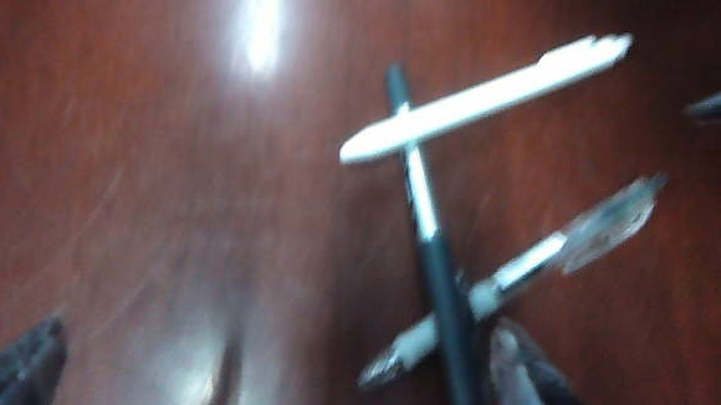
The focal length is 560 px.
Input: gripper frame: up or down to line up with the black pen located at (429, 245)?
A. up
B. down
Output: B
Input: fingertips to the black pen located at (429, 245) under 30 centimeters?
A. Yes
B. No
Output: A
